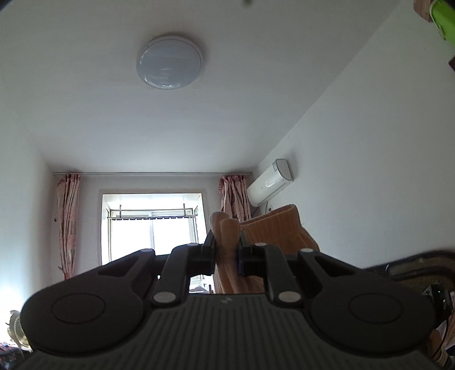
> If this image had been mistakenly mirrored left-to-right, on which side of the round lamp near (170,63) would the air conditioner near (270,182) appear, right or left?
left
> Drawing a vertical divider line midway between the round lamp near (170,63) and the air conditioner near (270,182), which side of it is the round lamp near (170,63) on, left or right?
left
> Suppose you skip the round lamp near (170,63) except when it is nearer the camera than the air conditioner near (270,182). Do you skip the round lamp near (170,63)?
no
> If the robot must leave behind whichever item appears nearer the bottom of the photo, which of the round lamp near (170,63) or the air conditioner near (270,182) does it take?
the round lamp
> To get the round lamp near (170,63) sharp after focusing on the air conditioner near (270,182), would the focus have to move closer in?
yes
